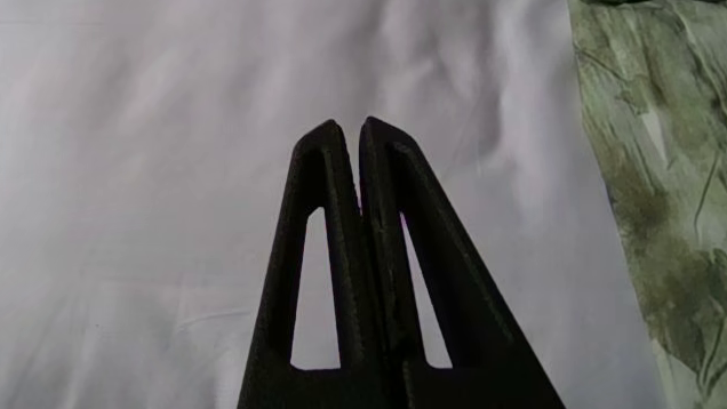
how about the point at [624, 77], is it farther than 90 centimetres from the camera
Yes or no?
No

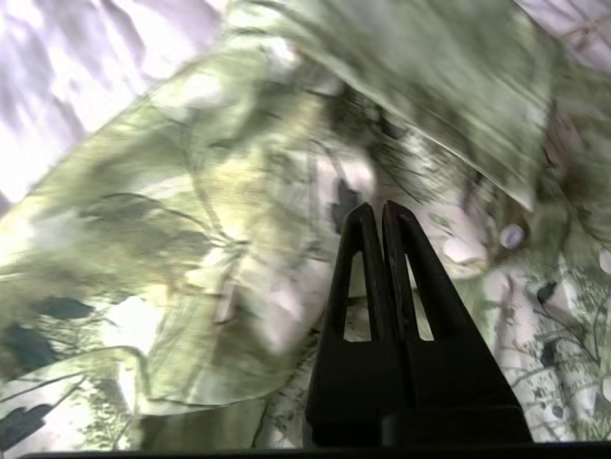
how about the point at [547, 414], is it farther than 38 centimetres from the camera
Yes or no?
No

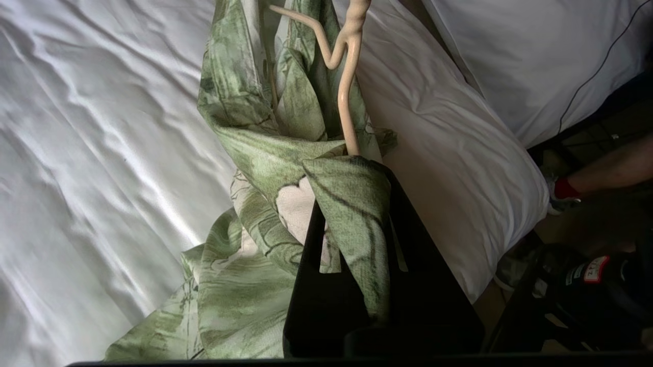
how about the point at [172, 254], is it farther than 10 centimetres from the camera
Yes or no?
Yes

